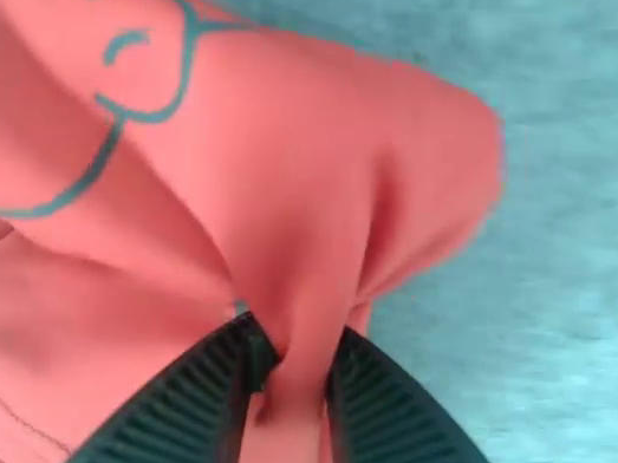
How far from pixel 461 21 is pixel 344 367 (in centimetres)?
8.9

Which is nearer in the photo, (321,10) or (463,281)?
(321,10)

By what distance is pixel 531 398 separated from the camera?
19.5 cm

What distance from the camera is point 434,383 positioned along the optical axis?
19.4cm

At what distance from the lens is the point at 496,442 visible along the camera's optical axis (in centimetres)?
20.6

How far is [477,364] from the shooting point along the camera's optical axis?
18.8 cm

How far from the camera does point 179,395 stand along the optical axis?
3.87 inches

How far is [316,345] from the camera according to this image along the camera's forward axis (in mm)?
123

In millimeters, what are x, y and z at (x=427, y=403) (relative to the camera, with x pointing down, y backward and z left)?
(31, -97, -21)

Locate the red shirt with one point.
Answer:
(235, 181)

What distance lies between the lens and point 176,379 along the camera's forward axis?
0.335ft

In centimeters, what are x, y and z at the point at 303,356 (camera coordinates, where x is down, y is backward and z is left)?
(2.9, -12.3, 0.1)

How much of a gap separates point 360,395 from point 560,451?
146 mm

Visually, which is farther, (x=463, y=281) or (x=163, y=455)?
(x=463, y=281)

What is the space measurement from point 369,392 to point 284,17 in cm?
9.4

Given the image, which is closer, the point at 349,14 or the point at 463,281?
the point at 349,14

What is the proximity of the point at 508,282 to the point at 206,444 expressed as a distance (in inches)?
4.62

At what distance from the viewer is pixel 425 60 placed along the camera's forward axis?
5.47 inches
